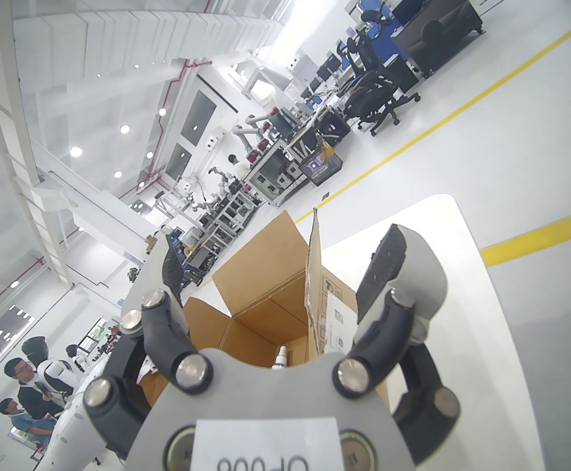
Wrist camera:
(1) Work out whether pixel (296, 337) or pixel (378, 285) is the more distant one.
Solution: pixel (296, 337)
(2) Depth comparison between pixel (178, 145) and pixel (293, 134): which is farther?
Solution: pixel (178, 145)
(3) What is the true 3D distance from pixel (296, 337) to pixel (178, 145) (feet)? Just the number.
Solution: 23.7
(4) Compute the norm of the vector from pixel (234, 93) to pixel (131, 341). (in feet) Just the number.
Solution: 20.8
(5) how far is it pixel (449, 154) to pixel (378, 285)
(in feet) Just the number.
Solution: 5.8
